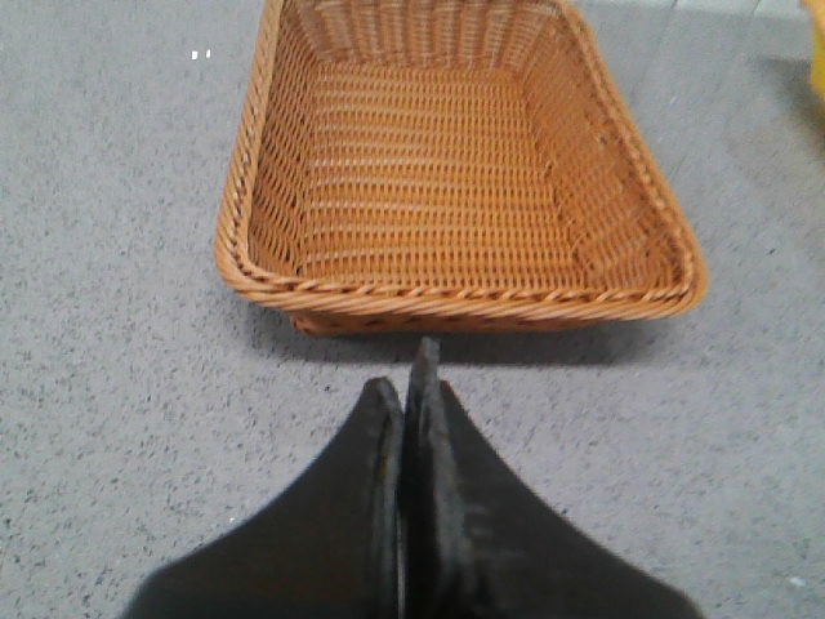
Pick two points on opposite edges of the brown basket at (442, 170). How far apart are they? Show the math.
True size ≈ 23.8 cm
Edges: (231, 167), (655, 167)
Apparent size = 655 - 231 = 424 px
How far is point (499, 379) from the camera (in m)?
0.338
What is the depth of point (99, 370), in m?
0.318
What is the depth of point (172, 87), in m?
0.492
